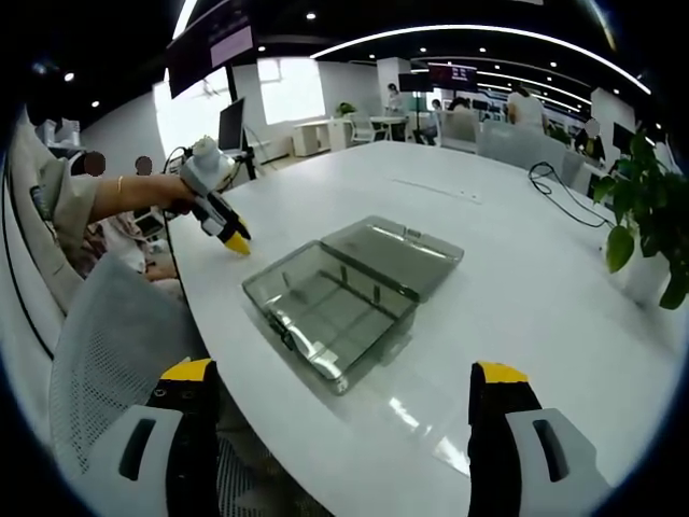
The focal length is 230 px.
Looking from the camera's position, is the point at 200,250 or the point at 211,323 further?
the point at 200,250

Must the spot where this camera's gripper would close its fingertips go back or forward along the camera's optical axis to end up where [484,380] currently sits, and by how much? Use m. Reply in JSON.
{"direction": "back", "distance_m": 0.047}

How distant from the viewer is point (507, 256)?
297mm

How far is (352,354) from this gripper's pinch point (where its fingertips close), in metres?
0.091

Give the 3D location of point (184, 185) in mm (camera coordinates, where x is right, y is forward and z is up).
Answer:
(-241, 265, 117)

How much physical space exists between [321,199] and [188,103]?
4.829 metres

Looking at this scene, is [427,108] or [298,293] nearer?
[298,293]

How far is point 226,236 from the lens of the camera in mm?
324

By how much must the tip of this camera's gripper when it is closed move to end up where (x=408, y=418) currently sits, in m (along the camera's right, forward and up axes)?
(0.049, 0.030, -0.069)

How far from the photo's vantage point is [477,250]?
1.045 ft

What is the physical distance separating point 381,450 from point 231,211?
421 mm

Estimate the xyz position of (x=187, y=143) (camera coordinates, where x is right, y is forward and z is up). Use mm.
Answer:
(-3093, 3224, 2354)

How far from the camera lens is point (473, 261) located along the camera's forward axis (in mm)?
300

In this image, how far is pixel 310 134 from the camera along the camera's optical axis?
4178 millimetres

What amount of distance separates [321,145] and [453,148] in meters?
3.435

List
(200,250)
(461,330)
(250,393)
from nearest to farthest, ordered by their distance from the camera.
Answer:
1. (250,393)
2. (461,330)
3. (200,250)

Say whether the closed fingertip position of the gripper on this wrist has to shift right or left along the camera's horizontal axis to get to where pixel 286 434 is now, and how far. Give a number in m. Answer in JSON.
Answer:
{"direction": "left", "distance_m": 0.054}

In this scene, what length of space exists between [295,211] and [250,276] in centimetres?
21.5

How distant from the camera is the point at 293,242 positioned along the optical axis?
1.271ft

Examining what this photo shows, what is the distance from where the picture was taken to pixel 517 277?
26.1 cm

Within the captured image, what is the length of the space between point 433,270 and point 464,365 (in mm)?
116

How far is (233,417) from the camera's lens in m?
0.176

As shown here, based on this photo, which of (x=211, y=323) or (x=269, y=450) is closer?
(x=269, y=450)

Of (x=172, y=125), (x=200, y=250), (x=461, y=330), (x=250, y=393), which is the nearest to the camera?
(x=250, y=393)

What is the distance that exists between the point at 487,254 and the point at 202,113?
200.32 inches

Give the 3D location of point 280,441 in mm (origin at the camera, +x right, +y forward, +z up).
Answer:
(-56, 146, -153)

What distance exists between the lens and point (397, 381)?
0.606 feet
